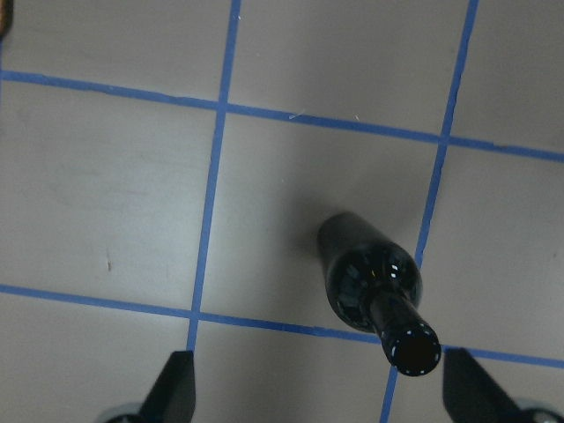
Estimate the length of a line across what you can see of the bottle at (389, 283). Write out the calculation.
Real size ≈ 6.8 cm
Edges: (351, 326), (412, 258)
Apparent size = √((412 − 351)² + (326 − 258)²) = 91 px
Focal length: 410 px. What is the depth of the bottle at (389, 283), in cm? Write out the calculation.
Depth = focal length × real size ÷ apparent size = 410 × 6.8 ÷ 91 = 30.6 cm
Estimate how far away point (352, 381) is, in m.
0.486
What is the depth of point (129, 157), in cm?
44.3
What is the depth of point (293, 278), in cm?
46.5
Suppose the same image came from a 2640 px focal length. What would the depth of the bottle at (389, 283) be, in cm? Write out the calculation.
Depth = focal length × real size ÷ apparent size = 2640 × 6.8 ÷ 91 = 197.3 cm
